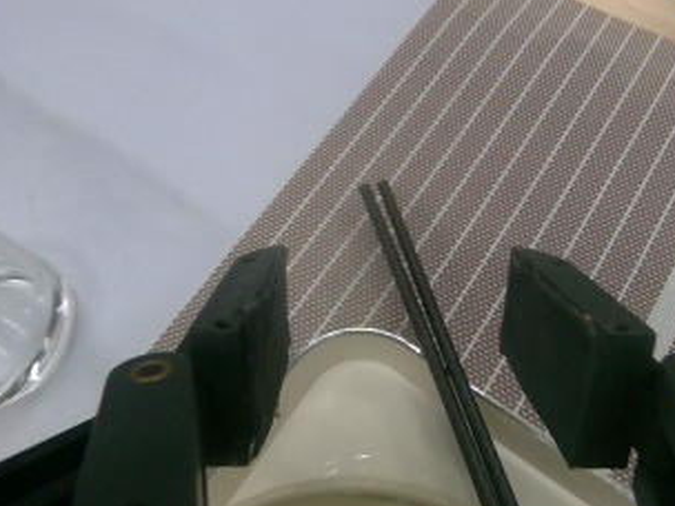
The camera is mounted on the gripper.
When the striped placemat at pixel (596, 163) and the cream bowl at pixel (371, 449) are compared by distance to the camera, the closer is the cream bowl.
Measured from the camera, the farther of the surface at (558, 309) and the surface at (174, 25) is the surface at (174, 25).
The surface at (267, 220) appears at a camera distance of 8.2 inches.
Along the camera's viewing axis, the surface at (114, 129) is 9.0 inches out.
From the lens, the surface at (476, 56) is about 9.0 inches away.
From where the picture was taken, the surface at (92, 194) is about 8.6 inches away.
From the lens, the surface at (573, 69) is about 8.7 inches away.
